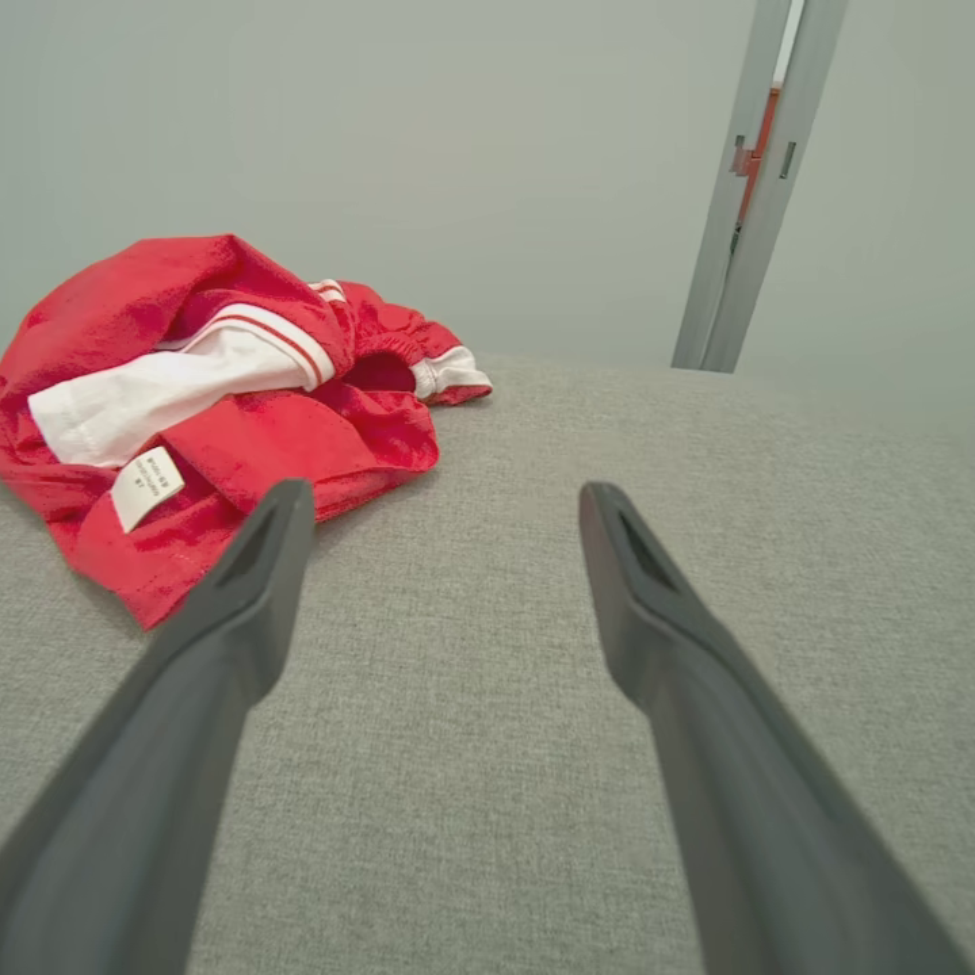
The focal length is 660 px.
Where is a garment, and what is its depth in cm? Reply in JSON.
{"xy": [207, 356], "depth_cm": 31.9}
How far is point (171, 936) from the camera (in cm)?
5.9
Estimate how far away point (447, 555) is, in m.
0.28
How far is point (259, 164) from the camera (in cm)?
72.6
